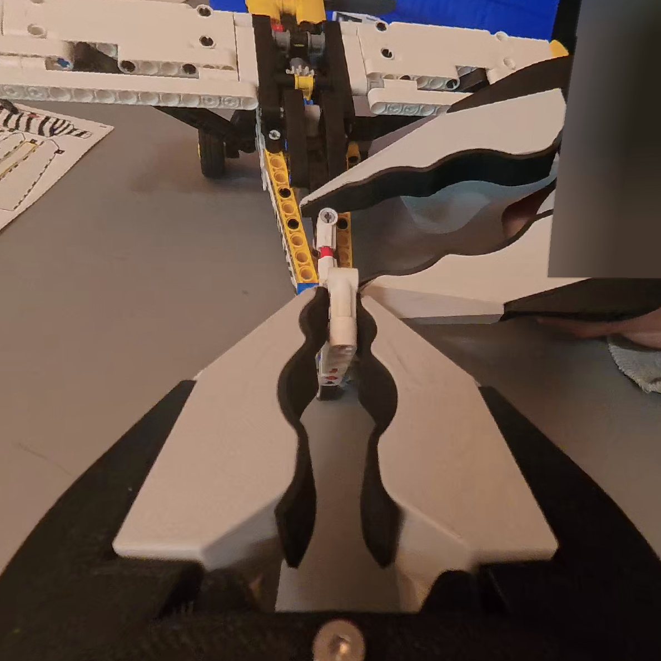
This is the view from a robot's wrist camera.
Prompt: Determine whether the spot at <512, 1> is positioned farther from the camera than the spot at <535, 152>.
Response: yep

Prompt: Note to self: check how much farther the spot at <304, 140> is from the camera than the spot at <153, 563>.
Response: 12.0 cm

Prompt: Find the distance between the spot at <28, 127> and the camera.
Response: 30.1 cm

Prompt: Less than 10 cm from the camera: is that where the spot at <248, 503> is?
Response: yep

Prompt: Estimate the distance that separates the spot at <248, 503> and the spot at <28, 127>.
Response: 33.4 cm

